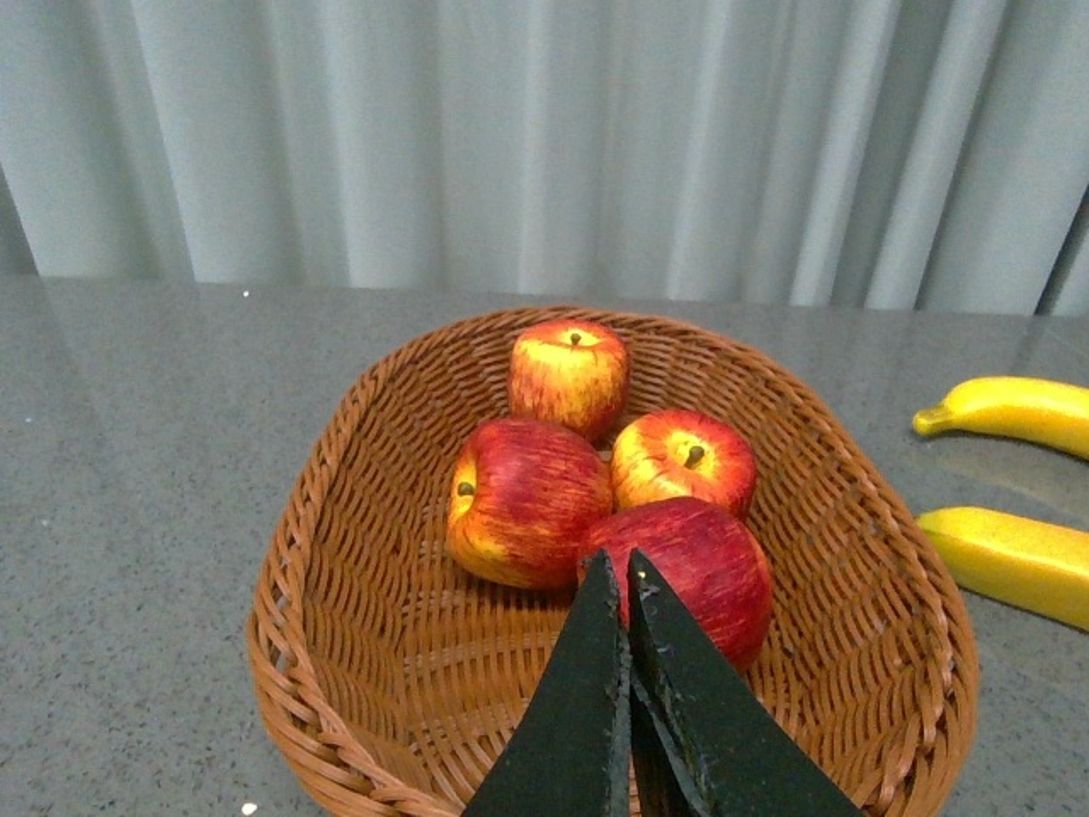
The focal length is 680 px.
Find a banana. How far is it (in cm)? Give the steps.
Location: (1014, 560)
Endpoints: (994, 598), (1021, 517)
Apparent size = √((1021 - 994)² + (598 - 517)²) = 85 px
True size ≈ 4.0 cm
Depth = focal length · true size / apparent size = 680 · 4.0 / 85 = 32.0 cm
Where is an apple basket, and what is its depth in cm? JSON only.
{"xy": [399, 664], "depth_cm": 26.0}
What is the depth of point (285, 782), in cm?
23.3
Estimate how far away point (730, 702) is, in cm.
6.8
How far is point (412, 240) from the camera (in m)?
0.639
